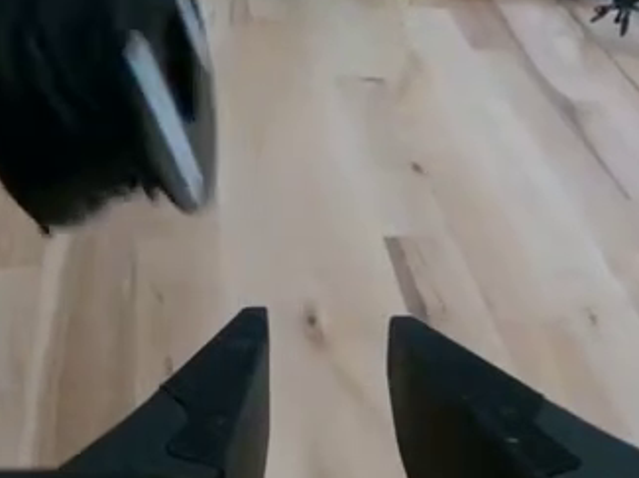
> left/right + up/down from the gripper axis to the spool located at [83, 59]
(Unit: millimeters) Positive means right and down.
(-51, -42)
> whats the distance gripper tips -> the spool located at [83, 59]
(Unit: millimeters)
80
